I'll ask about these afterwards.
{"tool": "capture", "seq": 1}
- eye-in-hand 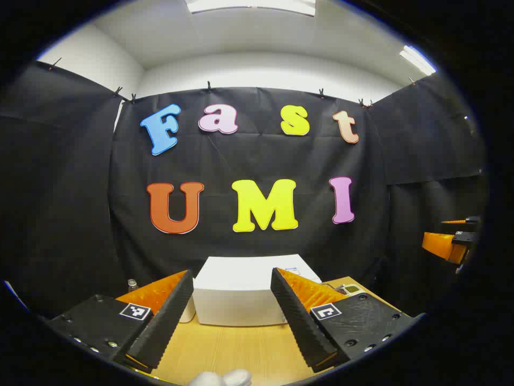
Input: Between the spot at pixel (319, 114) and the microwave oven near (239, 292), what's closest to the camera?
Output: It looks like the microwave oven near (239, 292) is nearer.
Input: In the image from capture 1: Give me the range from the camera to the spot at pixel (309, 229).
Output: About 86.6 cm.
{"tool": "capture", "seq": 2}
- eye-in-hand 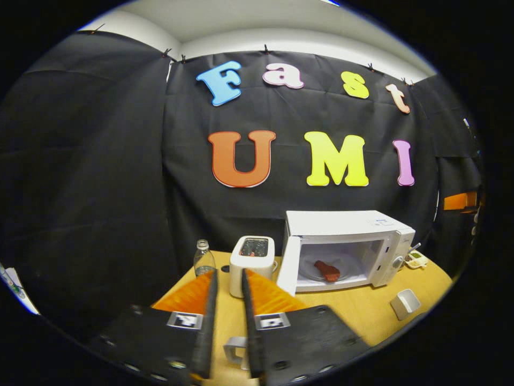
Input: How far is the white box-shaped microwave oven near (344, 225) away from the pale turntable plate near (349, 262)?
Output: About 23.0 cm apart.
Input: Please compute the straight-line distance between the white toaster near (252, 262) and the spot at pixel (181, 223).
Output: The distance is about 52.4 cm.
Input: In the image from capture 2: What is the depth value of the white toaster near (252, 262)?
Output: About 38.8 cm.
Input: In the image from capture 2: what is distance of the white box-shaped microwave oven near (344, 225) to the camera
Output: 43.2 cm.
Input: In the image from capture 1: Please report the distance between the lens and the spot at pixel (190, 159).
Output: It's 81.6 cm away.
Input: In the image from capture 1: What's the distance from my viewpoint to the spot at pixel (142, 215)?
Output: The spot at pixel (142, 215) sits about 72.6 cm away.
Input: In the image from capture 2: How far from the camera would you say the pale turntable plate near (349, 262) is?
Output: About 51.9 cm from the camera.
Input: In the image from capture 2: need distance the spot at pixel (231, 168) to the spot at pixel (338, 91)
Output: Just about 77.5 cm.
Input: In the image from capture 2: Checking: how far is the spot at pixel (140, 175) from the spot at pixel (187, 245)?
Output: roughly 44.9 cm
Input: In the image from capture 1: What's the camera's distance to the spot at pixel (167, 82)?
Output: Estimated at 85.5 cm.
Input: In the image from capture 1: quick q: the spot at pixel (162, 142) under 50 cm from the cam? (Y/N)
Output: N
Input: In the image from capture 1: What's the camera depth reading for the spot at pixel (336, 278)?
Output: Its depth is about 84.7 cm.
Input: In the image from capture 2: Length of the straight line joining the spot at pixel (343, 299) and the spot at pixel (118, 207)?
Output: approx 86.1 cm
